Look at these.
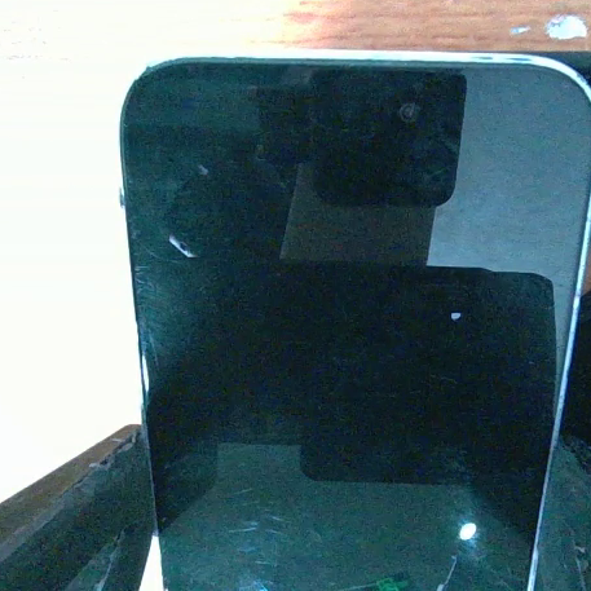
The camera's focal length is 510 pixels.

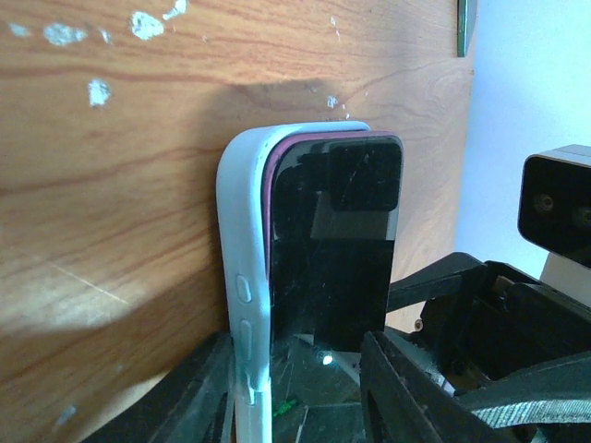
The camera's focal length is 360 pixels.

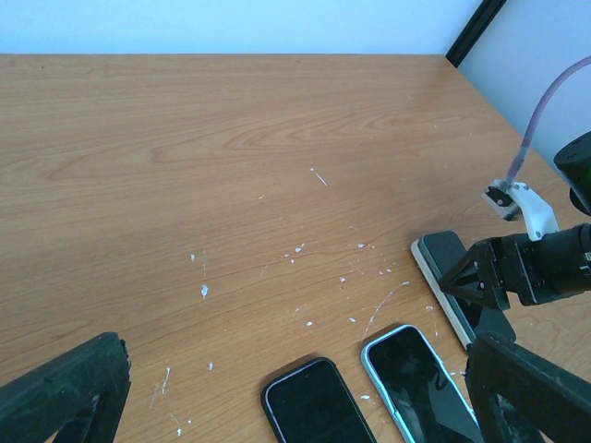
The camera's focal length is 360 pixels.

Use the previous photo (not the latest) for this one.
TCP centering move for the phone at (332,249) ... 0.4 inches to the right, 1.0 inches up
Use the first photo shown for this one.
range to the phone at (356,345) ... 3.2 inches
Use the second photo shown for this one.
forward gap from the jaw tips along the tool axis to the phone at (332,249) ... 0.4 inches
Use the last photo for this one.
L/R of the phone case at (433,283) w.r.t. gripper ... right
